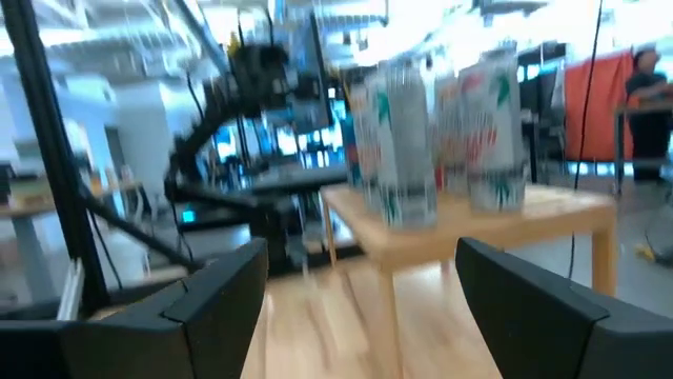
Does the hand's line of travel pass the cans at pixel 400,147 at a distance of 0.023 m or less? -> No.
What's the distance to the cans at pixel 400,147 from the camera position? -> 0.318 m.
